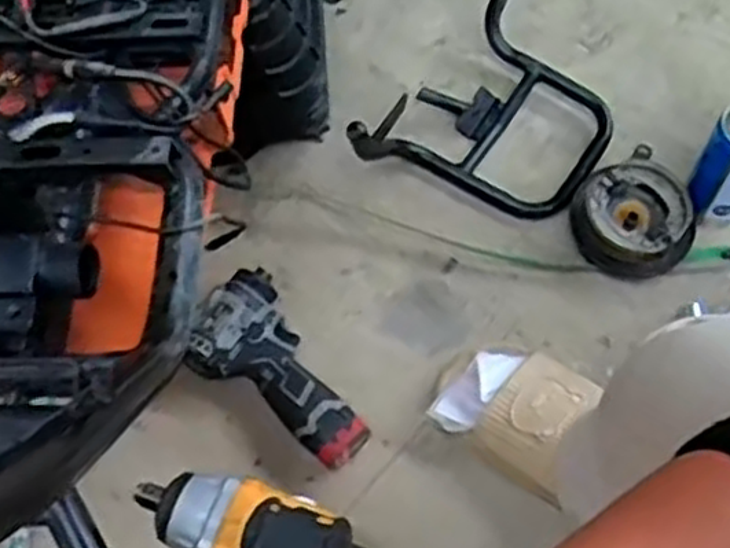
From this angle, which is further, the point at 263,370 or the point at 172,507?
the point at 263,370

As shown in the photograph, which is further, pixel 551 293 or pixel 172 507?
pixel 551 293

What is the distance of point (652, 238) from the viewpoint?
900mm

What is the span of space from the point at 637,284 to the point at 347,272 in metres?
0.288

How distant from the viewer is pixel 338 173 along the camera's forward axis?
0.975 metres

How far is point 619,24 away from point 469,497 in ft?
1.765

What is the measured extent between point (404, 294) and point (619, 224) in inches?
8.81

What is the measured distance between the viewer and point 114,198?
0.764m

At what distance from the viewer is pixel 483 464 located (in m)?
0.851

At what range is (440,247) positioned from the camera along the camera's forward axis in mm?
939

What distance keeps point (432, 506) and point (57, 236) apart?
0.405m

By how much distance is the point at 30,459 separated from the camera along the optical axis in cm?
46.0

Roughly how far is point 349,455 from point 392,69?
42.5cm

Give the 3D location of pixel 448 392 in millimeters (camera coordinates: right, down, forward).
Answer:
(77, 108, 862)

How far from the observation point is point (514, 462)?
83.1 cm

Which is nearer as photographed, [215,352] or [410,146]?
[215,352]

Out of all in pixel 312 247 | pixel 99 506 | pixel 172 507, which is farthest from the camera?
pixel 312 247

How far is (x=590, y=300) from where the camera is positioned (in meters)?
0.921

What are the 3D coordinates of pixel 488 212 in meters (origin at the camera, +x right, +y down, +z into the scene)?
(0.128, -0.064, 0.958)

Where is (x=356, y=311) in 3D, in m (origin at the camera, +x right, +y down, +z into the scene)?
(-0.007, 0.036, 0.926)

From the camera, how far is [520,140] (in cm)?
96.6

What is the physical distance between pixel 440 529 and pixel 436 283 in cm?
23.2

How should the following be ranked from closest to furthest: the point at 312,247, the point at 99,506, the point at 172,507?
the point at 172,507 → the point at 99,506 → the point at 312,247
